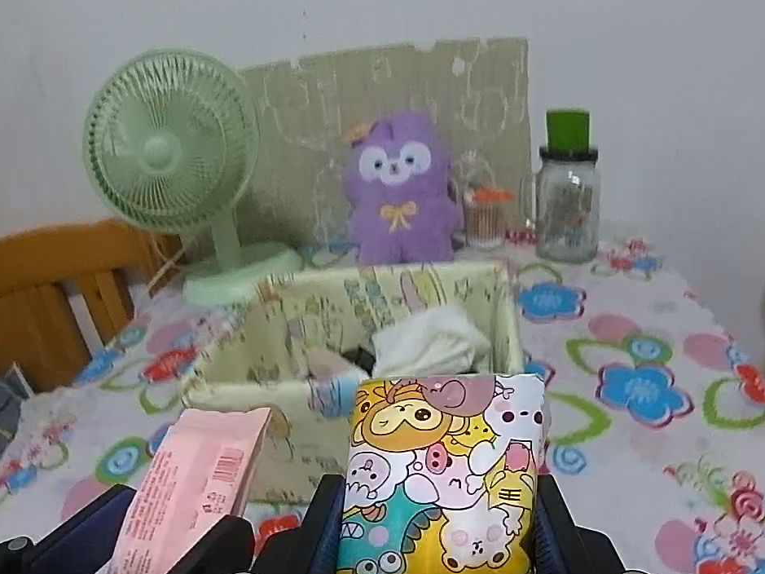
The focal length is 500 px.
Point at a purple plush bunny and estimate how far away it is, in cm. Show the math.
Position in the image: (406, 217)
Endpoints: (345, 194), (447, 184)
Apparent span = sqrt((447 - 345)**2 + (194 - 184)**2) = 102 px
Real span ~ 13.2 cm
Depth = focal length * real span / apparent span = 500 * 13.2 / 102 = 64.7 cm
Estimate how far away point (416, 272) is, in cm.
38.0
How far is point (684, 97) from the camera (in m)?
0.606
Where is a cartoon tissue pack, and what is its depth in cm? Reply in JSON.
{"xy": [433, 556], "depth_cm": 9.8}
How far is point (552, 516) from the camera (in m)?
0.099
